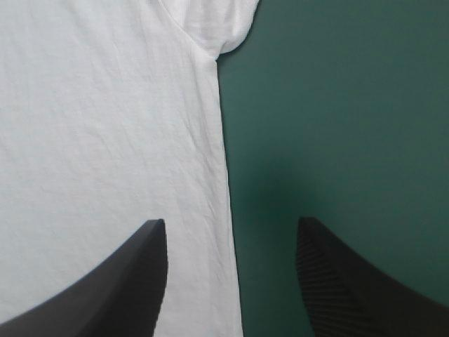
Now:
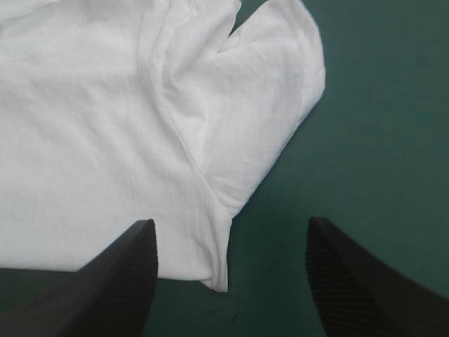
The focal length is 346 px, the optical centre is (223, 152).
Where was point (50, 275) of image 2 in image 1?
out of view
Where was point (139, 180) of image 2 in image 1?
hidden
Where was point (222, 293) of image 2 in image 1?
out of view
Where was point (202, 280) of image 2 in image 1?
out of view
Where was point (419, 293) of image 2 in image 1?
on the gripper
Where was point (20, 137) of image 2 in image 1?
out of view
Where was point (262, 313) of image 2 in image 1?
out of view
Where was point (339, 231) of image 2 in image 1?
on the gripper
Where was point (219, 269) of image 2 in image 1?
out of view
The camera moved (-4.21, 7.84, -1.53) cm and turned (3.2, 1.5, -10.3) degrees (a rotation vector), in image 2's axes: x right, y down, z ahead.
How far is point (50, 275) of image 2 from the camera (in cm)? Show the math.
Same point in image 1: out of view, so can't triangulate
Depth by eye ≈ 29.2 cm
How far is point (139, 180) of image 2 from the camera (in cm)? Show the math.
Same point in image 1: hidden, so can't triangulate
Depth by eye ≈ 28.5 cm
